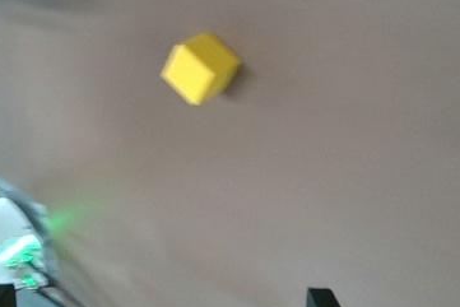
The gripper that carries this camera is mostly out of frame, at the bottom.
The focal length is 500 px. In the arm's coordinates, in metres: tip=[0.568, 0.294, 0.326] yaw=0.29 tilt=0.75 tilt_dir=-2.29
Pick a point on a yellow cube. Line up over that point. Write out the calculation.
Yellow cube: at (200, 69)
Spot straight below the gripper: (435, 39)
Offset right in the image ≈ -0.202 m
Offset up in the image ≈ -0.060 m
Image right, in the arm's axes = (cos(yaw), sin(yaw)) = (cos(0.29), sin(0.29)) = (0.958, 0.286)
Image up, in the arm's axes = (-sin(yaw), cos(yaw)) = (-0.286, 0.958)
Move = offset right × image right + offset up × image up = -0.202 × (0.958, 0.286) + (-0.060) × (-0.286, 0.958) = (-0.176, -0.115) m
Goal = tip + move = (0.568, 0.294) + (-0.176, -0.115) = (0.392, 0.179) m
Distance to move = √((-0.176)² + (-0.115)²) = 0.210 m
Already lined up (within 0.02 m)? 0.210 ≥ 0.02, so no
